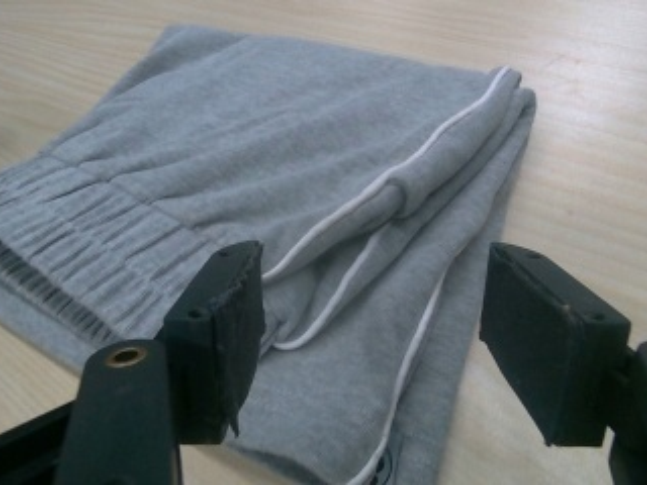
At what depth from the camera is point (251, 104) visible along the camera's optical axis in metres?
0.213

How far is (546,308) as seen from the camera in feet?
0.248

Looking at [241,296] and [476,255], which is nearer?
[241,296]

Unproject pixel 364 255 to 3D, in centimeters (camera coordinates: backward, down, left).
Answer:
(-15.8, 0.5, -1.5)

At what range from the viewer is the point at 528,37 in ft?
0.798

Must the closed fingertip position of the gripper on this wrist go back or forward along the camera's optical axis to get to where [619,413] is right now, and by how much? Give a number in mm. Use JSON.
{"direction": "back", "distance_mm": 46}

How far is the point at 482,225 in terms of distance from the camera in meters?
0.173

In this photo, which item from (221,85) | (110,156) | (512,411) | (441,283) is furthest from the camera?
(221,85)

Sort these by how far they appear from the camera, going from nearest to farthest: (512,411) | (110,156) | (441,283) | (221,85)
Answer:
(512,411), (441,283), (110,156), (221,85)

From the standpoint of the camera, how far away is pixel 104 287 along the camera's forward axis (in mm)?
160

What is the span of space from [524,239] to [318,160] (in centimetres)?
9.0

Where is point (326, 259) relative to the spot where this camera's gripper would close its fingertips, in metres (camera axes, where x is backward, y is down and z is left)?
(-0.050, 0.000, 0.010)

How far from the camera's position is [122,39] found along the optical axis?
33.0cm

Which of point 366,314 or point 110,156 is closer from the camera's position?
point 366,314

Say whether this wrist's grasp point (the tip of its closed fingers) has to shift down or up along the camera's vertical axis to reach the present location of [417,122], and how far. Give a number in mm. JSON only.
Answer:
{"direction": "up", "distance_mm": 59}

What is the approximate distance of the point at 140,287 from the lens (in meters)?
0.158

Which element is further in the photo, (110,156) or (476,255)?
(110,156)

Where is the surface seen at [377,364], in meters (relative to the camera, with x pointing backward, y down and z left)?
(-0.145, 0.041, -0.018)

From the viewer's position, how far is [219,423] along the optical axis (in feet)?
0.238

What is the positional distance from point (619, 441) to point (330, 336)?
0.328ft

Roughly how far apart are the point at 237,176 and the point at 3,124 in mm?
218

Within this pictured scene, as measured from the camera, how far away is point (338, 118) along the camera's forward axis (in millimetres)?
193

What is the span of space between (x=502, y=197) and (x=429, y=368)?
3.27 inches

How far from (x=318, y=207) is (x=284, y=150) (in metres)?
0.036

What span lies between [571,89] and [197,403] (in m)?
0.227

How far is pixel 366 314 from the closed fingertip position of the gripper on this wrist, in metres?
0.048

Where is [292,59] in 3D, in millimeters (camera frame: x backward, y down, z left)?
(-230, -96, 16)
